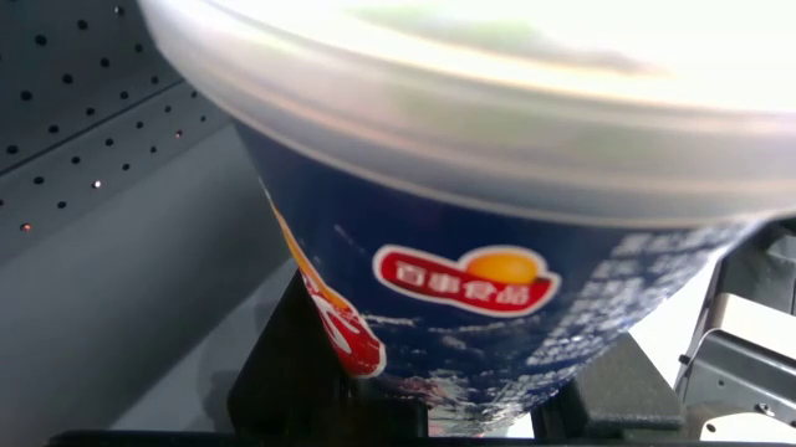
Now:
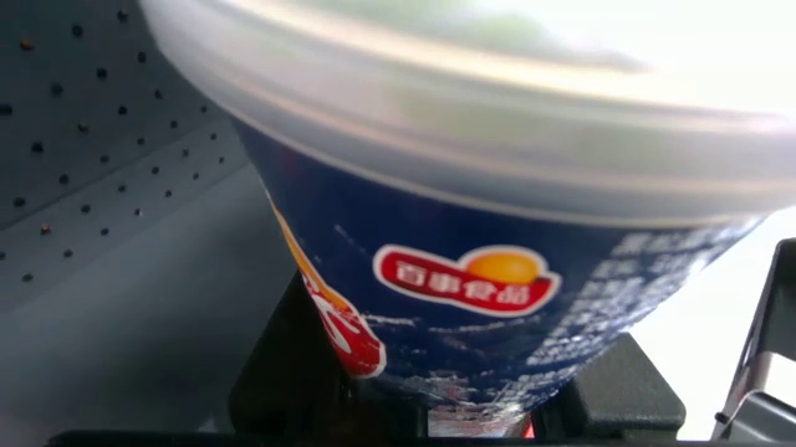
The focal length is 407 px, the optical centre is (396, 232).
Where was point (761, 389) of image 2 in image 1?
[717, 327]
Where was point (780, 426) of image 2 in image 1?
[738, 361]
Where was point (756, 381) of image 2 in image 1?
[717, 322]
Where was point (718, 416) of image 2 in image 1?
[681, 358]
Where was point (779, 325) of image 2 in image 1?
[741, 272]
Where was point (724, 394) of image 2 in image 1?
[690, 337]
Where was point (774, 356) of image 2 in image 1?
[734, 299]
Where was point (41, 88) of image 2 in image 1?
out of view
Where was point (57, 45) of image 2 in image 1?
out of view
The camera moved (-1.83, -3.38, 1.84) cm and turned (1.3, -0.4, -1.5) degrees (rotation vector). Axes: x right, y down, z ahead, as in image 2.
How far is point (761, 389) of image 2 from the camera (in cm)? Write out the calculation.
Match in image 1: (717, 327)
Lens distortion: small
With the camera's turn undone = (717, 327) rotated by (-1.3, 0.4, 1.5) degrees = (721, 346)
Shift in y = 346 - 389 = -43 px
Pixels from centre = 346 - 232 = 114 px
Depth = (focal length * move down - pixels from centre * move ahead) / shift = (407 * (-3.38) - 114 * 1.84) / (-43) = (-1375.66 - 209.76) / (-43) = -1585.42 / (-43) = 36.9 cm
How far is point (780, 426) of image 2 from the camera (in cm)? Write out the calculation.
Match in image 1: (738, 361)
Lens distortion: small
With the camera's turn undone = (738, 361) rotated by (-1.3, 0.4, 1.5) degrees = (742, 381)
Shift in y = 381 - 426 = -45 px
Pixels from centre = 381 - 232 = 149 px
Depth = (focal length * move down - pixels from centre * move ahead) / shift = (407 * (-3.38) - 149 * 1.84) / (-45) = (-1375.66 - 274.16) / (-45) = -1649.82 / (-45) = 36.7 cm
